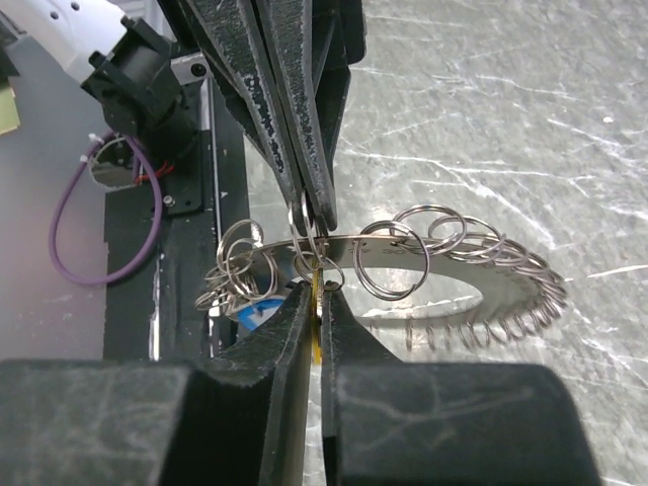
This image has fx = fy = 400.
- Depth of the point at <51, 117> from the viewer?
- About 20.6 inches.
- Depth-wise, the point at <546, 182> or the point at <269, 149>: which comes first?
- The point at <269, 149>.
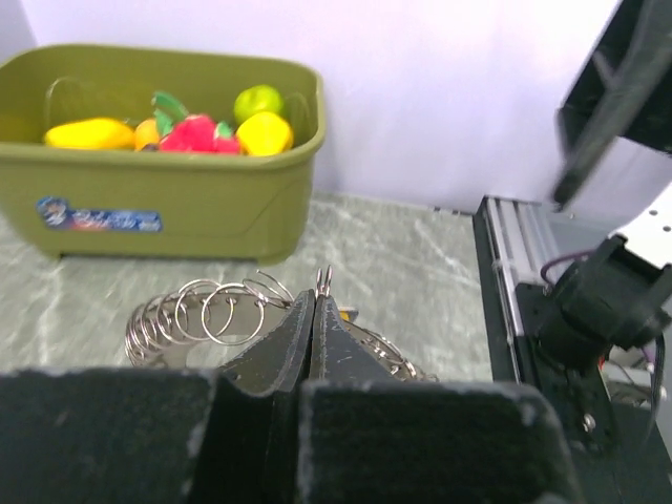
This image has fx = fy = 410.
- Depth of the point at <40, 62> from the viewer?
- About 20.6 inches.
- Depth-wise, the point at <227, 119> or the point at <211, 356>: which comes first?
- The point at <211, 356>.
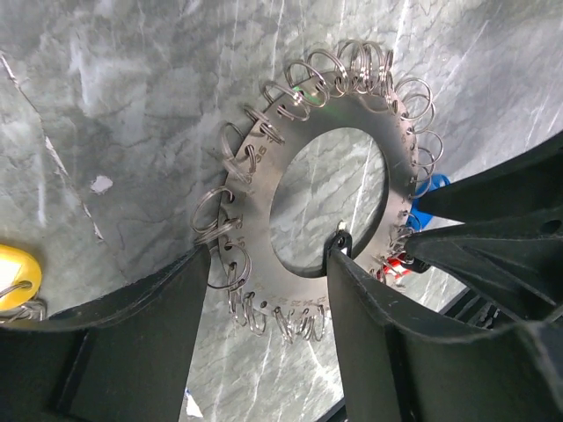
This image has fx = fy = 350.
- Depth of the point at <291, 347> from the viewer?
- About 8.9 inches.
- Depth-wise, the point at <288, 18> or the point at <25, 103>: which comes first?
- The point at <25, 103>.
